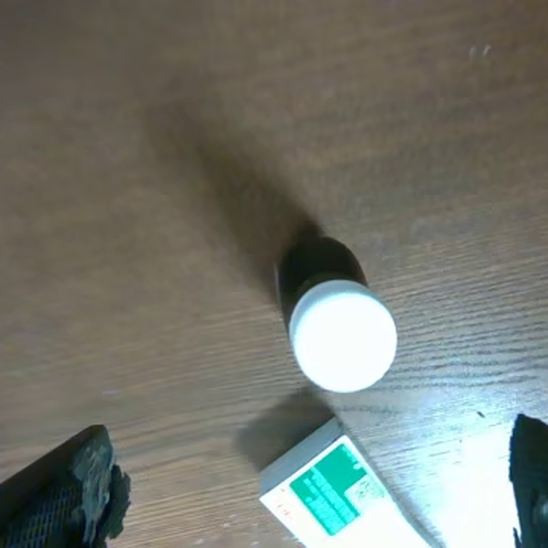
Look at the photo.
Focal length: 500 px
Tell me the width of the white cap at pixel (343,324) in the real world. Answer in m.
0.032 meters
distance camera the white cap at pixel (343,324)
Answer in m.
0.139 meters
